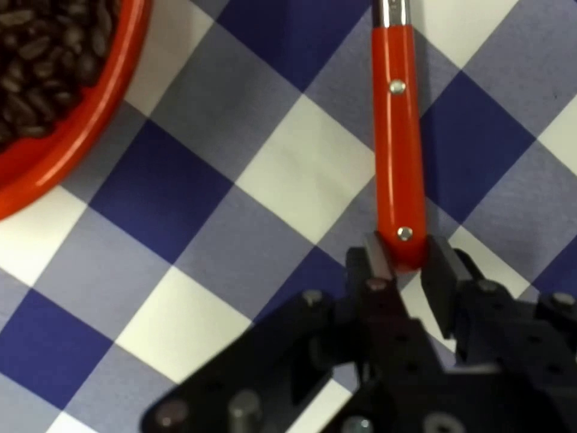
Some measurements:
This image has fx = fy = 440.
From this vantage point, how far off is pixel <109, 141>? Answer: approx. 17.4cm
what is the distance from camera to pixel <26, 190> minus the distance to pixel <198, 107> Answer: approx. -4.5cm
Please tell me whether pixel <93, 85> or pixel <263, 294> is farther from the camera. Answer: pixel <263, 294>
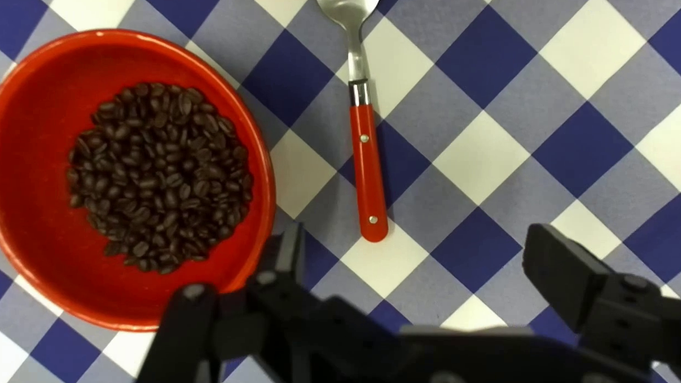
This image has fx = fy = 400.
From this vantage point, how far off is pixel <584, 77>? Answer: approx. 23.8cm
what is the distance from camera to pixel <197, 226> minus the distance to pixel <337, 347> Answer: approx. 16.8cm
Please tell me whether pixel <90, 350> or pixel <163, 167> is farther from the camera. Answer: pixel <90, 350>
